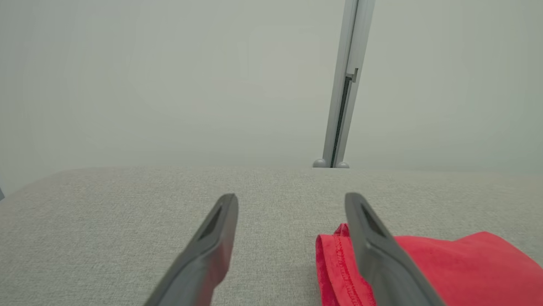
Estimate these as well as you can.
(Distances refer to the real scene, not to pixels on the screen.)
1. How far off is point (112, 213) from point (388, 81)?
68.1 cm.
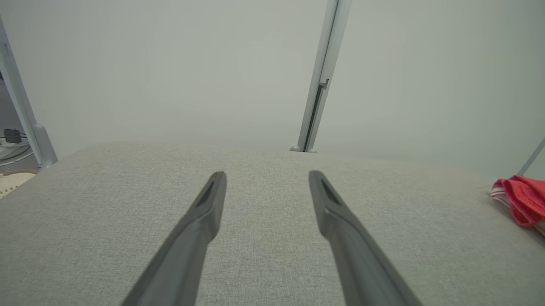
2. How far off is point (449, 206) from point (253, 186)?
35.8 cm.
